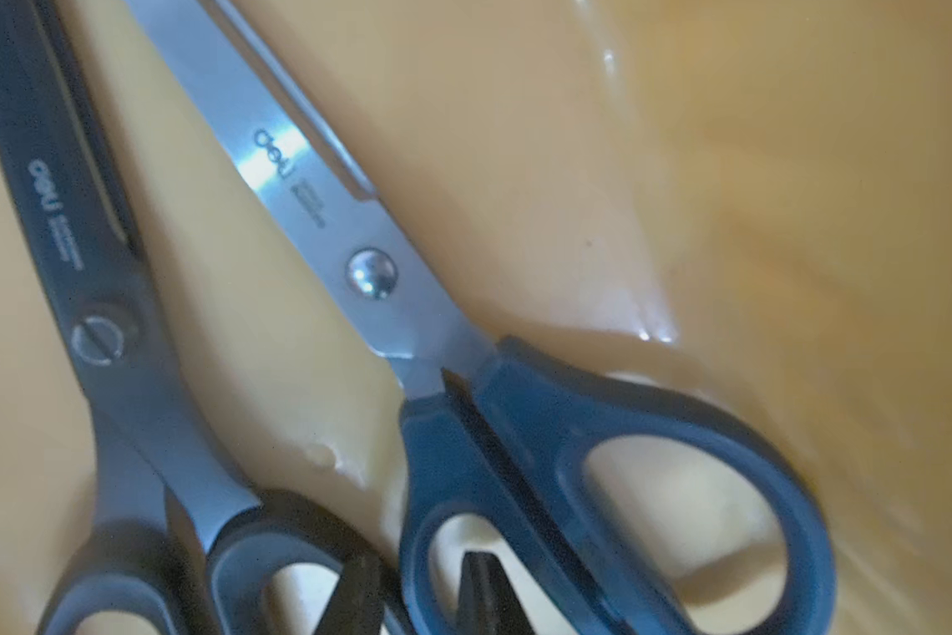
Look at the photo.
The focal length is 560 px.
lateral gap from the fingertips to the scissors located at (158, 455) (inches; count right as positive) ... -1.8
the dark blue handle located at (464, 473) vertical offset from gripper line, gripper frame (inches; use signs: + is down) ... -0.7
remaining stroke from fingertips to the scissors located at (158, 455) (inches) ... 0.3
Vertical direction from the tool axis to the scissors located at (158, 455) in wrist view ... up
